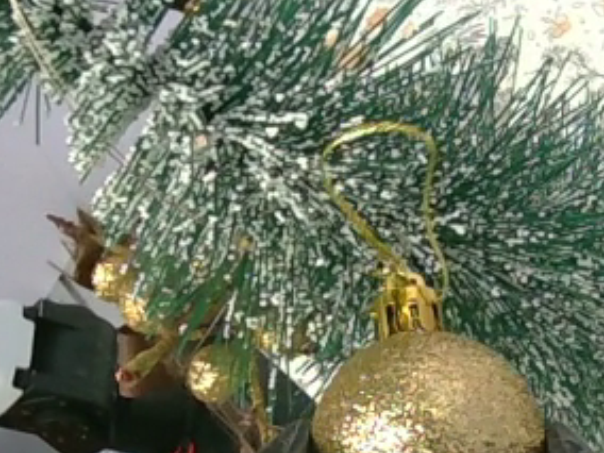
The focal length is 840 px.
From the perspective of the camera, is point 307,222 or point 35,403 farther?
point 35,403

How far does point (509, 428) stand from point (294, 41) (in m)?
0.090

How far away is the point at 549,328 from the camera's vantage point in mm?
192

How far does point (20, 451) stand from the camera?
796 millimetres

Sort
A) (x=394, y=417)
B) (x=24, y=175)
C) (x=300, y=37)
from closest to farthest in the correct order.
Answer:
(x=394, y=417) → (x=300, y=37) → (x=24, y=175)

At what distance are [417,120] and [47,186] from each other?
74.2 centimetres

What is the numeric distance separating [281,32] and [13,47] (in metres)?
0.049

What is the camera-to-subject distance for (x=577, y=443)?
0.389 ft

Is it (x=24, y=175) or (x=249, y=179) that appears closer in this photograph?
(x=249, y=179)

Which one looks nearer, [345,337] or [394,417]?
[394,417]

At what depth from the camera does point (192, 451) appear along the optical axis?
2.018 ft

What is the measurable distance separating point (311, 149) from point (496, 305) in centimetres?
5.6

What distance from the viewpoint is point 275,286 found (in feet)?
0.597

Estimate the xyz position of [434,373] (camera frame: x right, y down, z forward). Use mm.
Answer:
(20, 22, 122)

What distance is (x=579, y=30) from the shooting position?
1.775ft

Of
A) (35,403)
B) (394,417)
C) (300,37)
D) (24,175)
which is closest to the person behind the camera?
(394,417)

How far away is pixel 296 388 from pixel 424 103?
0.429 meters

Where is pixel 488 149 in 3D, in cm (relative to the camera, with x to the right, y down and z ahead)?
(4.2, -1.7, 18.5)

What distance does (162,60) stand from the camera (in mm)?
168

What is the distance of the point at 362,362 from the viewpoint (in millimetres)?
129

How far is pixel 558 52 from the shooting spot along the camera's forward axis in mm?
545

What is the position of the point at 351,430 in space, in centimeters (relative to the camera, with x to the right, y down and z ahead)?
(0.7, 3.0, 12.2)

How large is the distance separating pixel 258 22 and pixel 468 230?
2.43 inches
